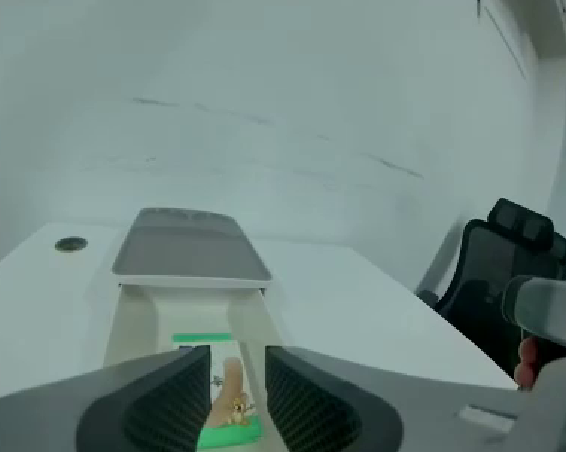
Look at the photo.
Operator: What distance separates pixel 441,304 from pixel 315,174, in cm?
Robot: 96.9 centimetres.
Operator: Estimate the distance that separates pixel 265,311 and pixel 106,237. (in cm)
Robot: 41.0 centimetres.
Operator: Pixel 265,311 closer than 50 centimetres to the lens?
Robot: Yes.
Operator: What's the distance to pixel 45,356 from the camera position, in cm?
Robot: 13.9 centimetres.
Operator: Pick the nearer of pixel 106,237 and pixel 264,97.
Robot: Pixel 106,237.
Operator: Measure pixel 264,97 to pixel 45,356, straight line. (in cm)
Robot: 63.4 centimetres.
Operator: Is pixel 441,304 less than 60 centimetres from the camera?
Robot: No.
